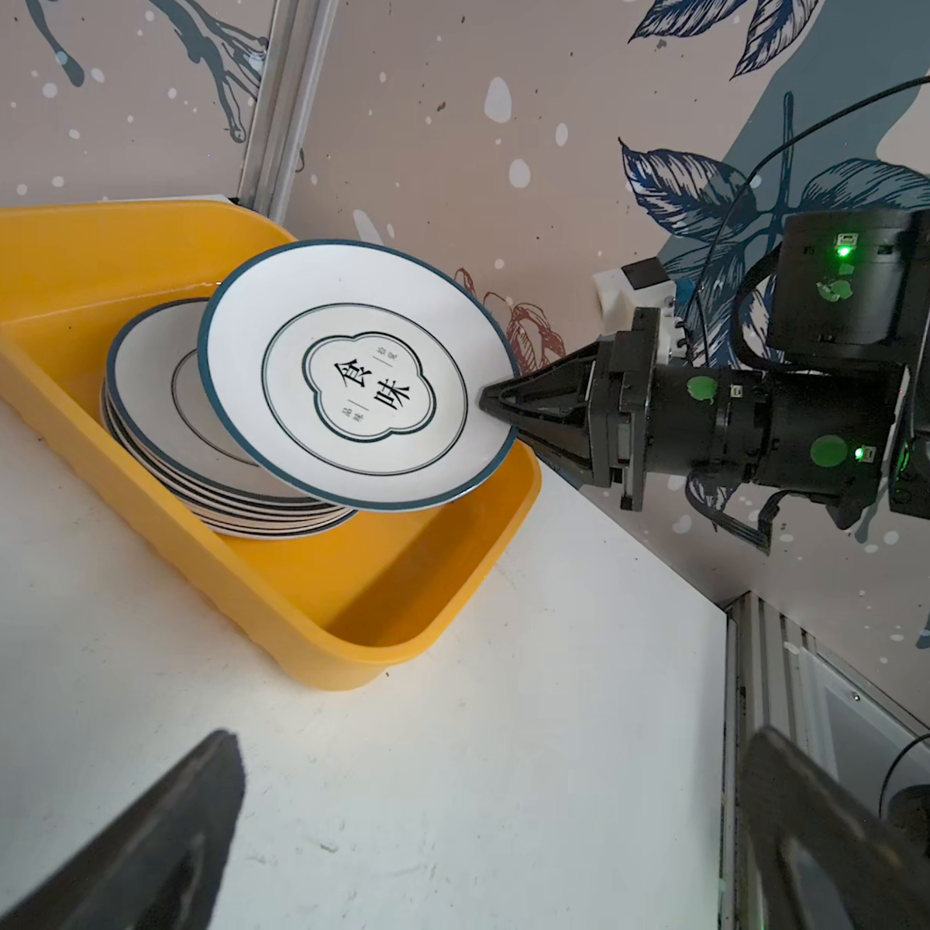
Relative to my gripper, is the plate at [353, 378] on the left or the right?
left
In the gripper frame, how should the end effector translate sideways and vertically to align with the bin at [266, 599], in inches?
left: 4.0 in, then down: 3.0 in
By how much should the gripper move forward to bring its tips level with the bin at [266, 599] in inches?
roughly 5.0 in
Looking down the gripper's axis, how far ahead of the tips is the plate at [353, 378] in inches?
roughly 9.0 in
